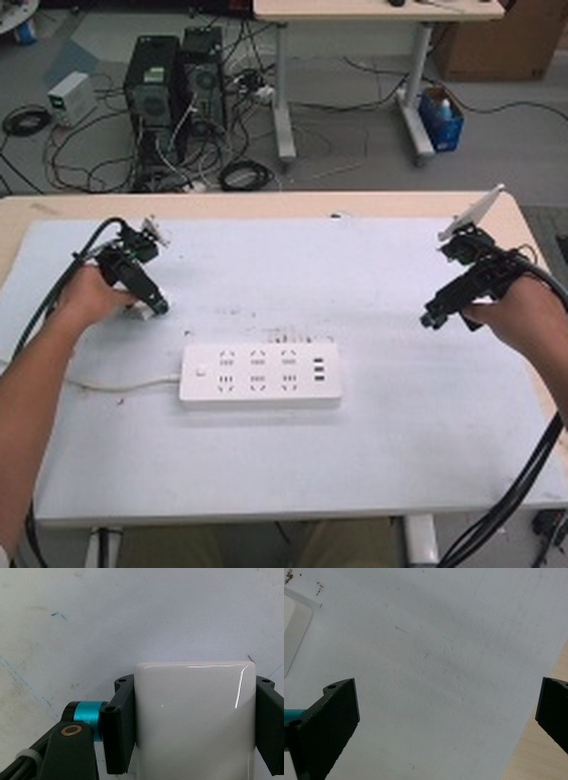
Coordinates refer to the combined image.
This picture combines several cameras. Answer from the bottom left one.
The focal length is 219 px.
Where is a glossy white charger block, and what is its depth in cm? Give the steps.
Pixel: (192, 734)
Opposite edges: (138, 726), (254, 726)
Span in the image = 254 - 138 = 116 px
Physical span ≈ 3.9 cm
Depth = focal length × physical span / span in the image = 219 × 3.9 / 116 = 7.4 cm
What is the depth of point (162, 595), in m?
0.105
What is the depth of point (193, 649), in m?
0.106
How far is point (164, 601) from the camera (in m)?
0.105
